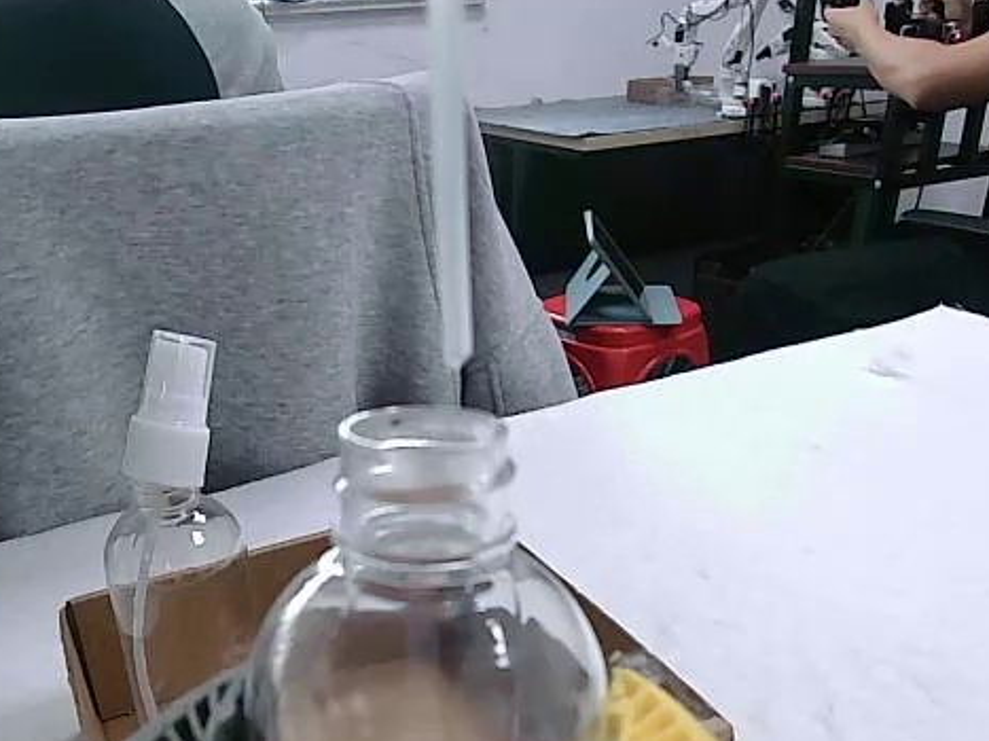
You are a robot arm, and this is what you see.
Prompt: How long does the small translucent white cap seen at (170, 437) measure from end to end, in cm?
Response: Approximately 4.4 cm.

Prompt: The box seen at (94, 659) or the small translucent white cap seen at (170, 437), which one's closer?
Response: The small translucent white cap.

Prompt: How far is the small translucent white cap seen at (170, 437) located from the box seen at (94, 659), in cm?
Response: Approximately 11.7 cm.

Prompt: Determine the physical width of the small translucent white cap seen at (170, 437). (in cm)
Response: Approximately 1.9 cm.

